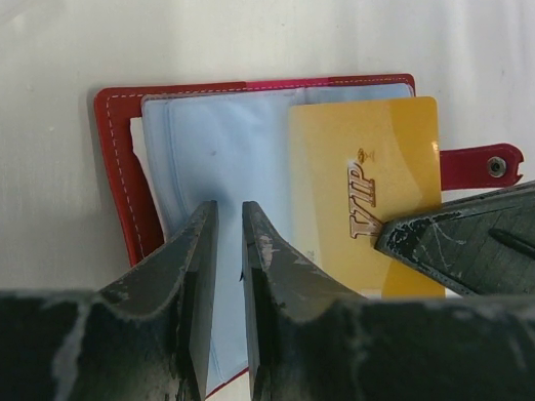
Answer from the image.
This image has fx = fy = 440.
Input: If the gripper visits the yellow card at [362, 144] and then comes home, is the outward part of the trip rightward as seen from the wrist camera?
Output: yes
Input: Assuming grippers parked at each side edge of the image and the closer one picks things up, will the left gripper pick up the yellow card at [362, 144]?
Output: no
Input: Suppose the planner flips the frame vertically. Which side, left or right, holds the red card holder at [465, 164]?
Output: right
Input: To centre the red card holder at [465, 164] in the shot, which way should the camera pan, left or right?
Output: right
